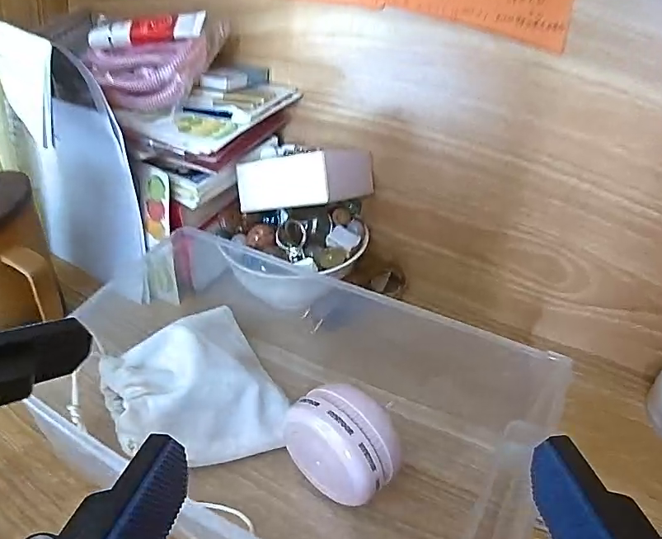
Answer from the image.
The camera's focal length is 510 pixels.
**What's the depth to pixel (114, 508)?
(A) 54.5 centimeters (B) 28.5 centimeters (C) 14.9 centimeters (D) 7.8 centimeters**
D

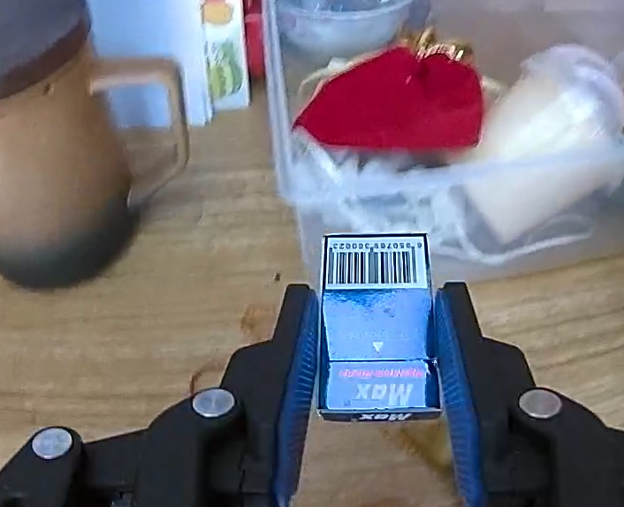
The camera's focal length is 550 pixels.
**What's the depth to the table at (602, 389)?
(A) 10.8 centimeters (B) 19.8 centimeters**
B

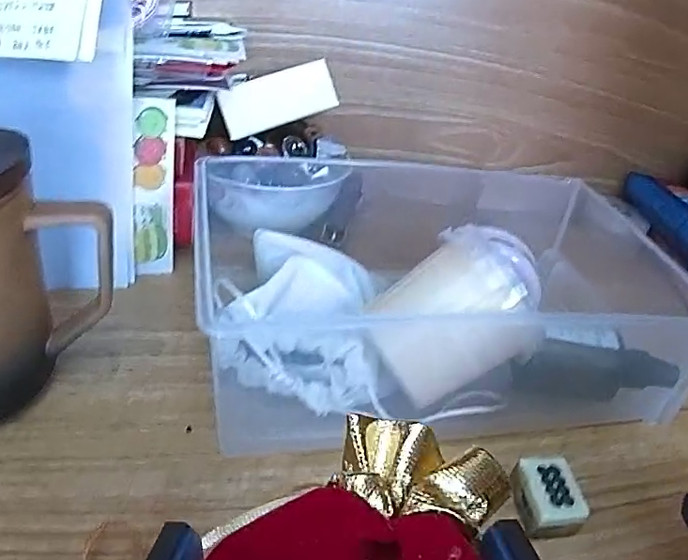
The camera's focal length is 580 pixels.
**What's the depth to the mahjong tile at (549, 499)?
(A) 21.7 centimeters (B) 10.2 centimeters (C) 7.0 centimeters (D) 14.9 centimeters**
A

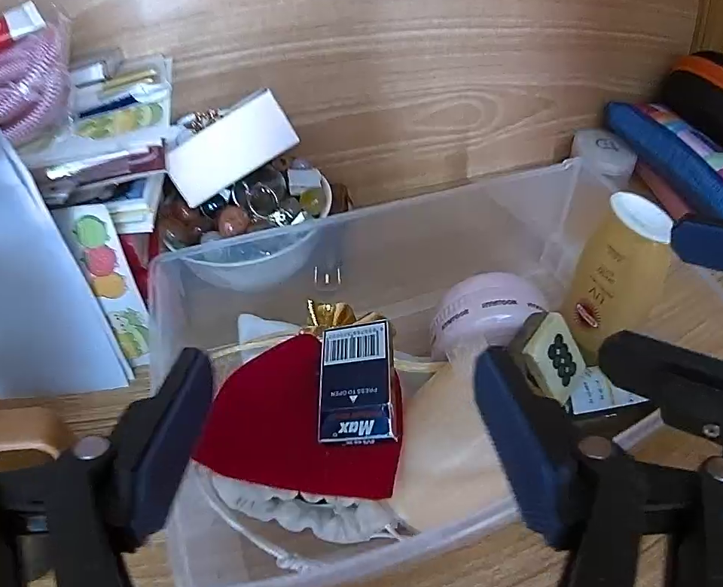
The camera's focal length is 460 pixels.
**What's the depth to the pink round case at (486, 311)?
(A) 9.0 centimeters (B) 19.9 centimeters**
B

